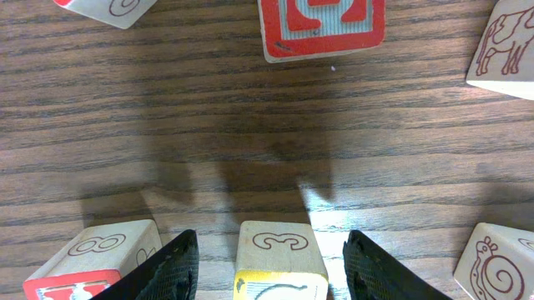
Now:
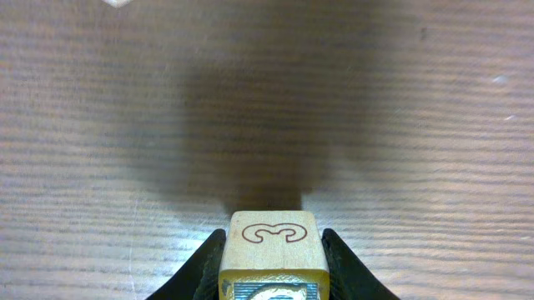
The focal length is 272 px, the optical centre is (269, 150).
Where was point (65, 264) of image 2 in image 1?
out of view
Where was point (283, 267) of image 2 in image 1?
moved
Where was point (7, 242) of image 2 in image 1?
out of view
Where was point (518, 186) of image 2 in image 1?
out of view
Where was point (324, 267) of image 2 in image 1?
on the gripper
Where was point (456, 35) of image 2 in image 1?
out of view
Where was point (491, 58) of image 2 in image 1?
out of view
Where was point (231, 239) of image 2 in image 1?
on the gripper
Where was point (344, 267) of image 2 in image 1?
on the gripper
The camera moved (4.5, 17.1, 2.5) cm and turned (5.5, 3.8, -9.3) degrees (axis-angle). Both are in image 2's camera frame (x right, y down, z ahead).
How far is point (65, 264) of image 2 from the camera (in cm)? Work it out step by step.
In image 1: out of view, so can't triangulate
Depth ≈ 11.4 cm
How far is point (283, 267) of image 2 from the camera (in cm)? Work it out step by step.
In image 1: it moved, so can't triangulate
Depth ≈ 7.1 cm
